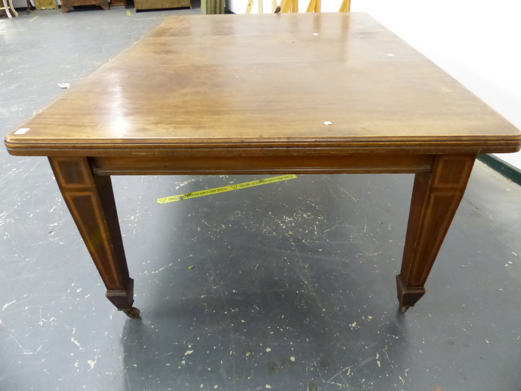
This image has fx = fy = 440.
the surface at [73, 312] depth from viewpoint: 1.38 meters
depth at the table apron at [260, 165]: 1.06 meters
the table leg foot block at [407, 294] z-depth: 1.28 meters
the table leg foot block at [407, 294] ↔ the table apron at [260, 165] distance: 0.60 meters
larger camera distance the yellow floor tape at [225, 189] or the surface at [243, 296]: The yellow floor tape at [225, 189]
camera-to-surface at [379, 308] distance: 1.37 meters
distance camera to the surface at [437, 162]: 1.02 meters
distance from the surface at [73, 312] to the yellow floor tape at [225, 189]: 0.83 meters
